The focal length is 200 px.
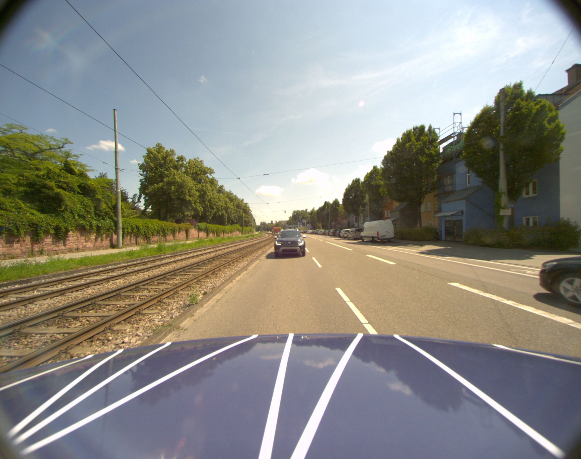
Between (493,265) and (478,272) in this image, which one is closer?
(478,272)

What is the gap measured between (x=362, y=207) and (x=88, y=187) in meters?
42.7

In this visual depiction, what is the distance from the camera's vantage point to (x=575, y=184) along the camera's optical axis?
44.6 feet

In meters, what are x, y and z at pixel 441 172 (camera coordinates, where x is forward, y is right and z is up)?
(22.69, 16.64, 6.65)

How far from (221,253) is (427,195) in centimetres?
2664

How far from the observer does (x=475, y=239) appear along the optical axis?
50.1 ft

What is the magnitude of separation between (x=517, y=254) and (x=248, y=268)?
15.5 metres

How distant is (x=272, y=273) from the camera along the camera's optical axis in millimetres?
7879

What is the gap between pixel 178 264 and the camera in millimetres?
10929

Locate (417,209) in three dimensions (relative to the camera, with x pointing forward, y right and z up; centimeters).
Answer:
(2496, 1541, 266)

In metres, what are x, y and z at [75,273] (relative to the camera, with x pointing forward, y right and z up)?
(8.07, -8.54, -1.64)

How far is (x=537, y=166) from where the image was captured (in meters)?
12.5

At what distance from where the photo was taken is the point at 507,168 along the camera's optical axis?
13905 mm

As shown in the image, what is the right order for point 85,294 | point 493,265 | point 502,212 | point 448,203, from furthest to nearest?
point 448,203 → point 502,212 → point 493,265 → point 85,294

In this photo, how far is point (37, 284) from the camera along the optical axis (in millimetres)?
6779

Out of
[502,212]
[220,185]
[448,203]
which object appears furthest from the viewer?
[220,185]

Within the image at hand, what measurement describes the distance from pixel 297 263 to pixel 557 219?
1801 centimetres

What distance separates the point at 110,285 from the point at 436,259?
14669mm

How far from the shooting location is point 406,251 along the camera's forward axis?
607 inches

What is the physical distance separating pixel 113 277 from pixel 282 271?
692 cm

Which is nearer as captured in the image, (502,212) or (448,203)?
(502,212)

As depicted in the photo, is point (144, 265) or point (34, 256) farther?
point (34, 256)

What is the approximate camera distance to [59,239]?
42.5 ft
